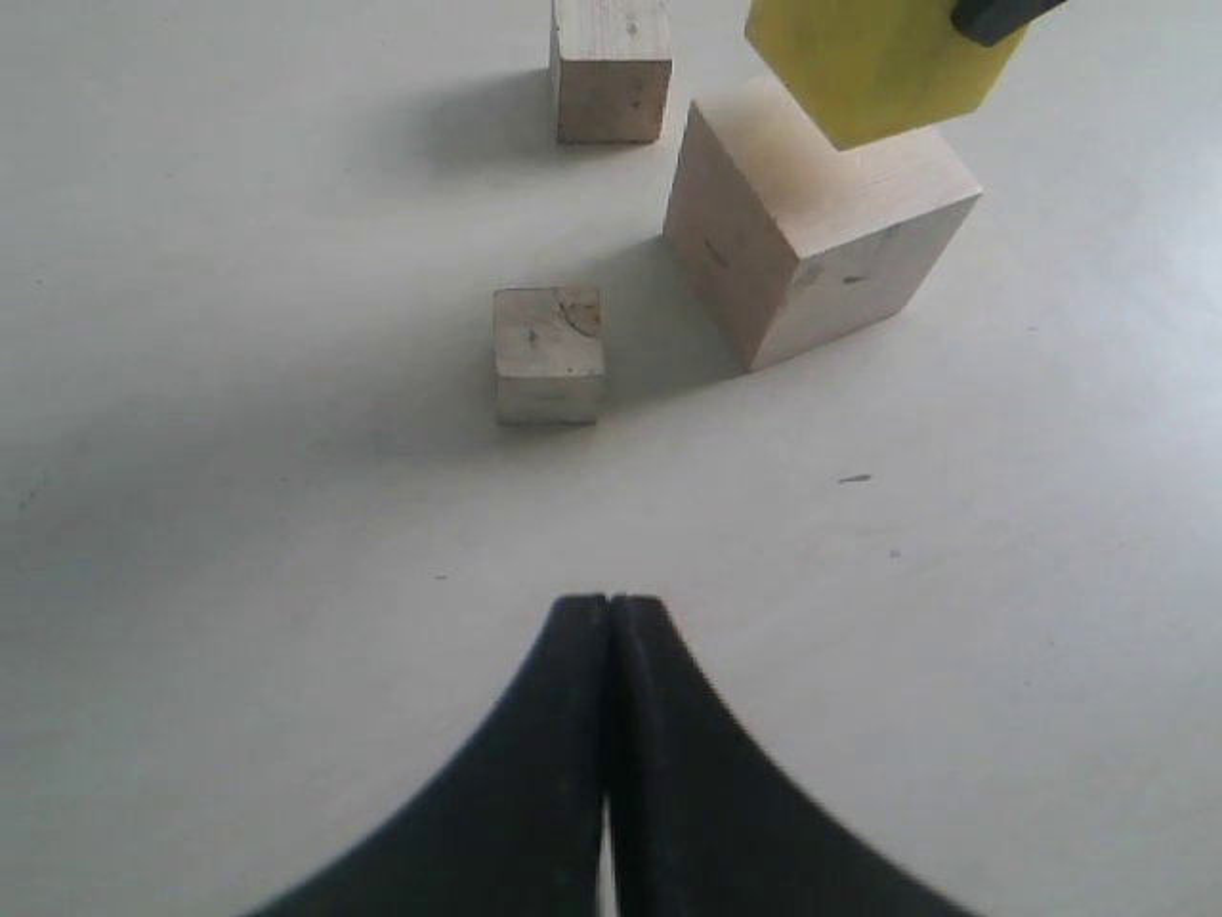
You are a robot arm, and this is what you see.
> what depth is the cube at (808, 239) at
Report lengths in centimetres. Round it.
Looks like 32 centimetres.
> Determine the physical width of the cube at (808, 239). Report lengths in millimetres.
roughly 109 millimetres
